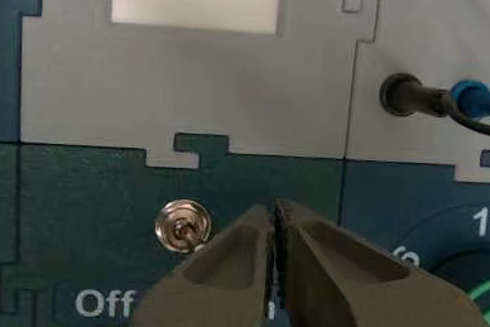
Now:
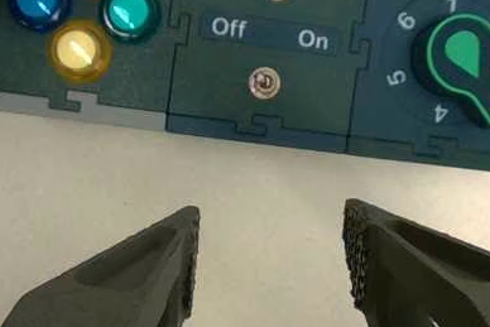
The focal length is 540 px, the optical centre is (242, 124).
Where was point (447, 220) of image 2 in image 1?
out of view
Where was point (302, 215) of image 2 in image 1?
out of view
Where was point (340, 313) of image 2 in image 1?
out of view
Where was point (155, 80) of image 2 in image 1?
out of view
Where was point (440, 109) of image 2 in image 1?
out of view
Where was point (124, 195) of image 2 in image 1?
out of view
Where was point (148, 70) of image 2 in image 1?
out of view
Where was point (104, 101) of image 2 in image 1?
out of view
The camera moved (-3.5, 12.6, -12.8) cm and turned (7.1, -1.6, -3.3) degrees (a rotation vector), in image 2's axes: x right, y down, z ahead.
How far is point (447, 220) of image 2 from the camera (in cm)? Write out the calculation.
Match in image 1: out of view, so can't triangulate
Estimated depth: about 35.8 cm
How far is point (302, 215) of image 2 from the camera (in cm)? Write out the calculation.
Match in image 1: out of view, so can't triangulate
Estimated depth: about 35.4 cm
